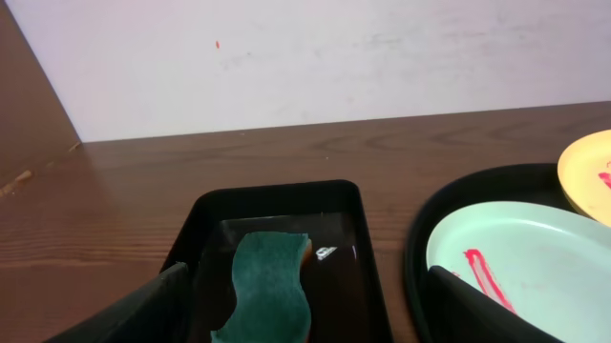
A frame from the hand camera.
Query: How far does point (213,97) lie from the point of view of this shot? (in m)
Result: 0.590 m.
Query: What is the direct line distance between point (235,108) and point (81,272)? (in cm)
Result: 36.7 cm.
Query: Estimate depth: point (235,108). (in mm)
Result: 599 mm.
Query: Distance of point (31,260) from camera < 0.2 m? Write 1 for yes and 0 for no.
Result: 0
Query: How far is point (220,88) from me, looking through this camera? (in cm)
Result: 58.0 cm.
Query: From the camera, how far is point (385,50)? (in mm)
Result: 526 mm.
